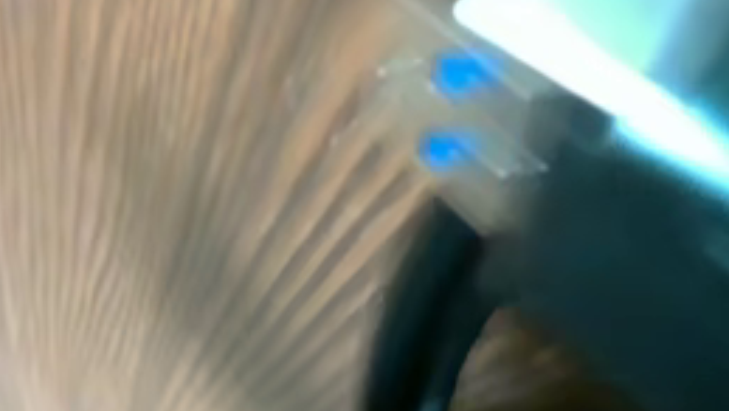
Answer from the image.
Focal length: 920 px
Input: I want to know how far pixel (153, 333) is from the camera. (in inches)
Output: It's roughly 7.6 in from the lens.
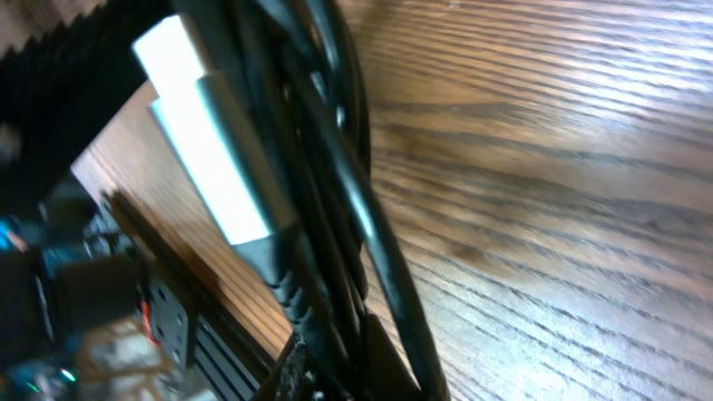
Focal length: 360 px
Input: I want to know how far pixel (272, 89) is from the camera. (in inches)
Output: It's roughly 2.8 in from the lens.
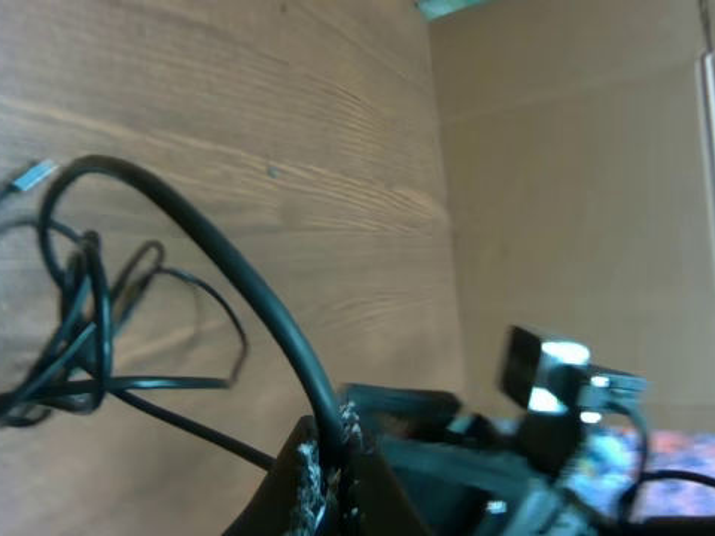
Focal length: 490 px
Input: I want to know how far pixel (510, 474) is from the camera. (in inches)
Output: It's roughly 8.4 in from the lens.
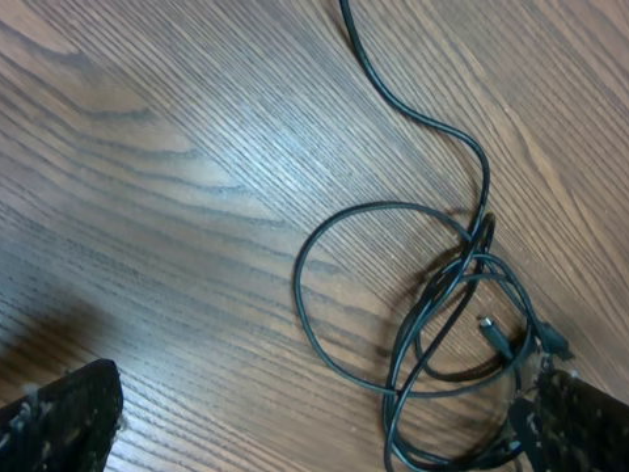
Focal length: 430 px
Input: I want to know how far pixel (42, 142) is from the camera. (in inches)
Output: It's roughly 8.4 in from the lens.
